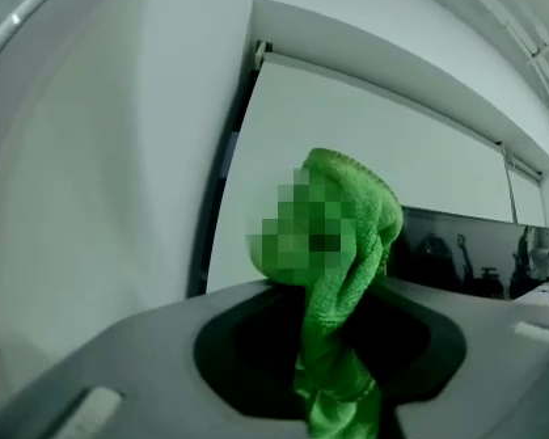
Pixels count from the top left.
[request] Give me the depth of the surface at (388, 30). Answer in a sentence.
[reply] Looking through the camera, the surface at (388, 30) is about 0.376 metres away.
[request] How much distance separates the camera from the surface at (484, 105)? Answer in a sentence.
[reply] The surface at (484, 105) appears at a camera distance of 0.426 metres.
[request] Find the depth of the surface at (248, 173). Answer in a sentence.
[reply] Looking through the camera, the surface at (248, 173) is about 0.465 metres away.
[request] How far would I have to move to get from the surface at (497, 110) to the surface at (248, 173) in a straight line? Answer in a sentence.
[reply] Measured in 3D, the distance from the surface at (497, 110) to the surface at (248, 173) is 1.059 metres.
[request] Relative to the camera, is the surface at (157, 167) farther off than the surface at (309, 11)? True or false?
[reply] false
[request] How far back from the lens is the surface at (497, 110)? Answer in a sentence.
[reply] The picture puts the surface at (497, 110) at a depth of 0.414 metres.
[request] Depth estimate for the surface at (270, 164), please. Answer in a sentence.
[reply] Seen from the camera, the surface at (270, 164) lies at a depth of 0.471 metres.
